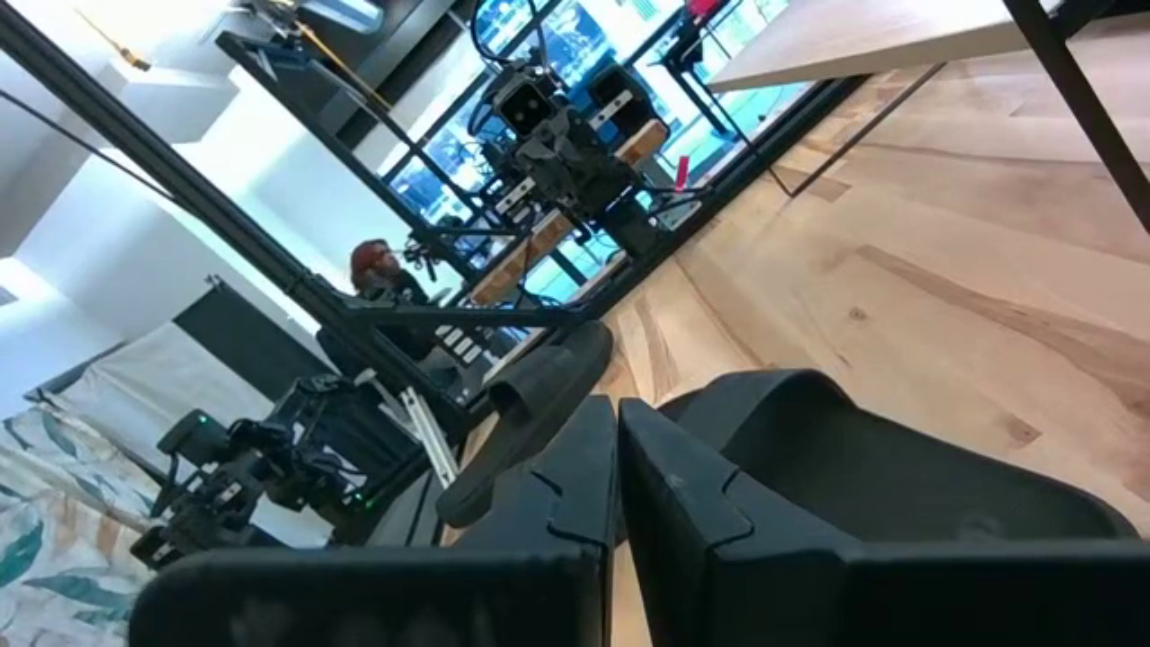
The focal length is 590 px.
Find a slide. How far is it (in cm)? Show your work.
Location: (538, 389)
Opposite edges: (436, 502), (600, 321)
Span in the image = sqrt((600 - 436)^2 + (502 - 321)^2) = 244 px
Actual span ≈ 26.3 cm
Depth = focal length * actual span / span in the image = 590 * 26.3 / 244 = 63.6 cm
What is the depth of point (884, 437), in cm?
26.3
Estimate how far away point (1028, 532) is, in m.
0.199
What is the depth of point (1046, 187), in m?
0.344
